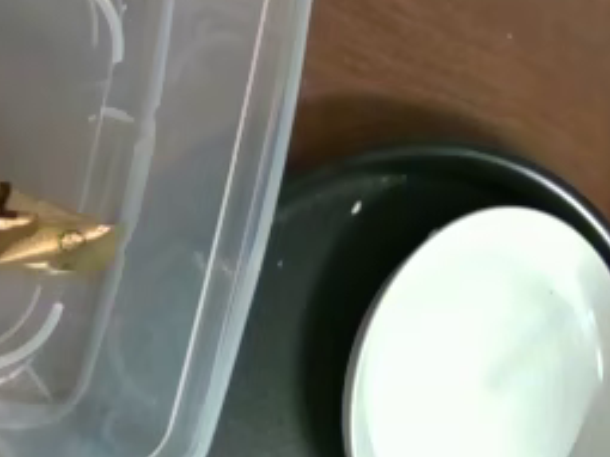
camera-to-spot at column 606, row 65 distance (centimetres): 45.0
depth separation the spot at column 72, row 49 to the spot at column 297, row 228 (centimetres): 4.5
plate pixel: column 501, row 388
